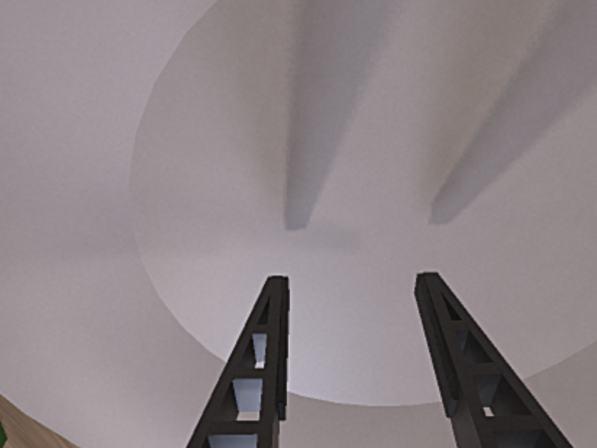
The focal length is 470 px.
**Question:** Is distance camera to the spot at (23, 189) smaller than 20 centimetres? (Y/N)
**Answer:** Y.

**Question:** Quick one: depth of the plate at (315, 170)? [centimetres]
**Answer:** 11.7 centimetres.

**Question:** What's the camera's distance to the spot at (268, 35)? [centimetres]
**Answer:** 9.9 centimetres.

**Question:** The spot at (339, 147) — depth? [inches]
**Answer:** 4.5 inches.

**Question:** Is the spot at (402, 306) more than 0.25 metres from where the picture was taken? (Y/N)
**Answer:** N.

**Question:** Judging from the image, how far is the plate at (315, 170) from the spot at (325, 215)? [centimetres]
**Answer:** 1.4 centimetres.

